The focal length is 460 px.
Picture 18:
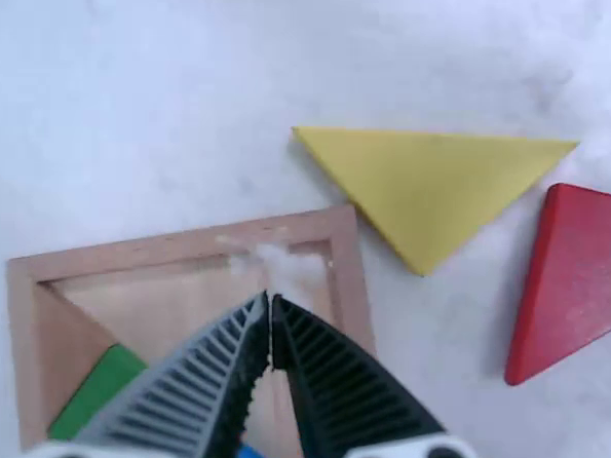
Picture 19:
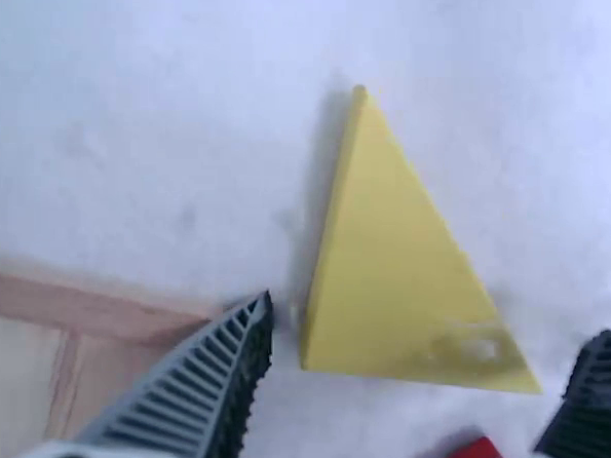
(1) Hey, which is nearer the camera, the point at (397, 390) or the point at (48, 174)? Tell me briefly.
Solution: The point at (48, 174) is nearer the lens.
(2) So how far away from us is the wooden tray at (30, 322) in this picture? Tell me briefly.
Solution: Around 0.109 metres.
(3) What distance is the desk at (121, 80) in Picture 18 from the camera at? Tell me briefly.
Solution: The depth is 0.172 metres.
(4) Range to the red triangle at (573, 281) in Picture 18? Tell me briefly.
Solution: The depth is 0.151 metres.
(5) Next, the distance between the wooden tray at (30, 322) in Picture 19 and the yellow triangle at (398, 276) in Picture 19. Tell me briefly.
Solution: Looks like 0.090 metres.
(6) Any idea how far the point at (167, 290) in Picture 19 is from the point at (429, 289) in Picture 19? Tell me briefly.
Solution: Straight line: 0.066 metres.
